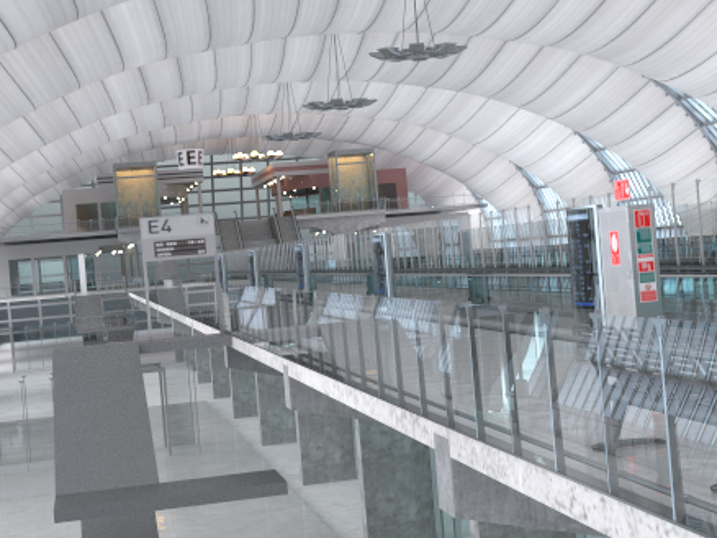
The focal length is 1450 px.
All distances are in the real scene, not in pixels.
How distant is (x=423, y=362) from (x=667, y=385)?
5.62 metres

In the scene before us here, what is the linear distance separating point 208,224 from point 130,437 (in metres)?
6.72

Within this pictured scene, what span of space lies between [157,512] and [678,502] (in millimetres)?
33293

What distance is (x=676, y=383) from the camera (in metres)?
7.16

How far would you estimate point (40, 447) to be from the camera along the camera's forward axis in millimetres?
50199

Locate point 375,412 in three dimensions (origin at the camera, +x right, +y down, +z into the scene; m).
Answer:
(0.19, 1.51, 15.31)

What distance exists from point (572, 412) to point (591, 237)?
32.8ft

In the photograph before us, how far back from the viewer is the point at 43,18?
46.0 meters

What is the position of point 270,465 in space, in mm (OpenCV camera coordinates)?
(-2755, 6273, 47035)

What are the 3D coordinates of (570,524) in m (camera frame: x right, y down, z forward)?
(1.81, 2.19, 12.35)

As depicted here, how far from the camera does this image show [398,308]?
44.8 ft

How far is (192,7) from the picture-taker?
202 ft

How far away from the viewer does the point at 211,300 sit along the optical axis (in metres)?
34.3

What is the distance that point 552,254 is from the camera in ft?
94.8

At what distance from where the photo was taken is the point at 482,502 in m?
12.2

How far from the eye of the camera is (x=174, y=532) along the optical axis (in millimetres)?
36288

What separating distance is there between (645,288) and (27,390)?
119 ft
